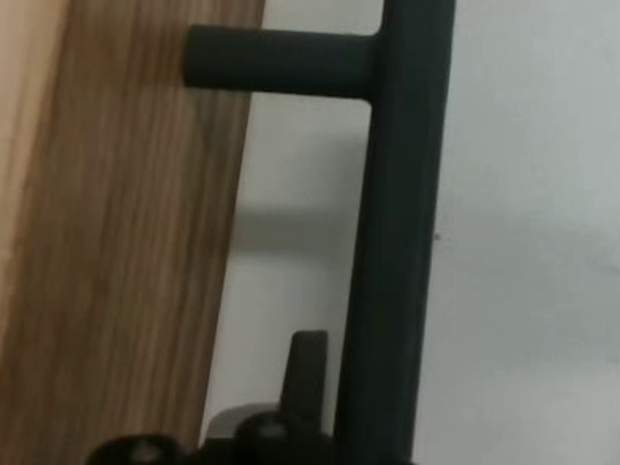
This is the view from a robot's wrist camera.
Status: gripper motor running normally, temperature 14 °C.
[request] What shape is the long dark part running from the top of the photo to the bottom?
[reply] It is a long, straight, narrow bar.
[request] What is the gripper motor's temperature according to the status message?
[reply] 14 °C
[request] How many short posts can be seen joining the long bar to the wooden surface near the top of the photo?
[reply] One
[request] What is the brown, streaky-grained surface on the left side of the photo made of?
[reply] Wood, or a wood-look finish
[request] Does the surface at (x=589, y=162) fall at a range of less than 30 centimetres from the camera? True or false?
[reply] True
